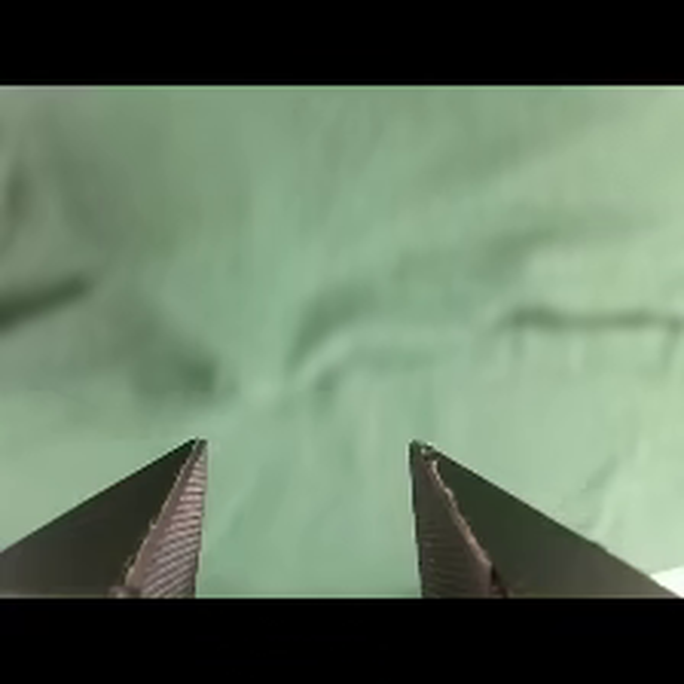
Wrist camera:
Input: Tell me how far into the scene pixel (22, 203) sits, measured from the camera. Reply in plain English.
Output: Around 18.7 centimeters.
Input: Is pixel (166, 410) in excess of 40 centimeters from the lens?
Output: no
Input: I'm trying to tell which is farther from the camera, pixel (364, 487) or pixel (487, 132). Reply in plain English.
Output: Pixel (364, 487), by depth.
Input: How far back from the lens is pixel (340, 151)? Reply in plain English.
Output: Looks like 22.6 centimeters.
Input: please estimate depth for pixel (566, 499)
Reply in plain English.
Output: 39.7 centimeters or so.
Input: I'd like the distance from the camera to pixel (227, 178). Reply in plain English.
Output: Somewhere near 21.2 centimeters.
